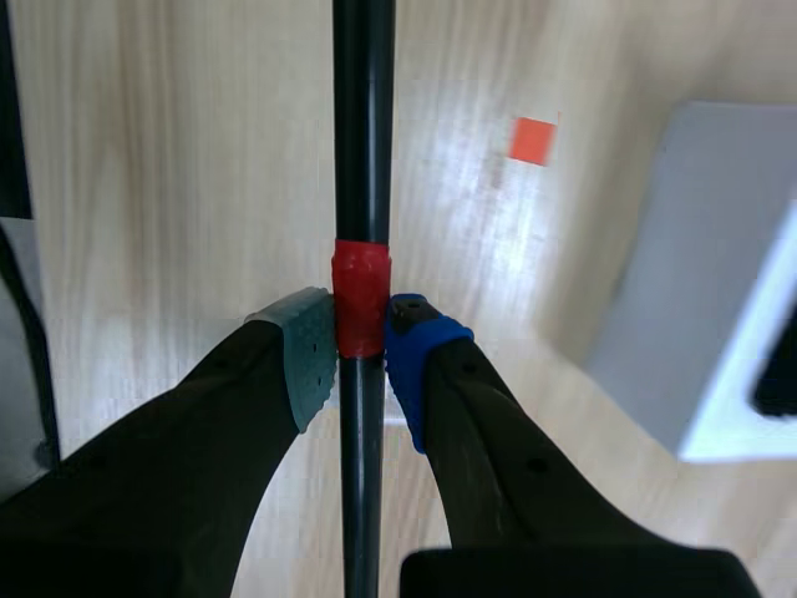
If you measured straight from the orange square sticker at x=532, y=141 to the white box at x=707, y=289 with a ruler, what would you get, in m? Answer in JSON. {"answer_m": 0.103}
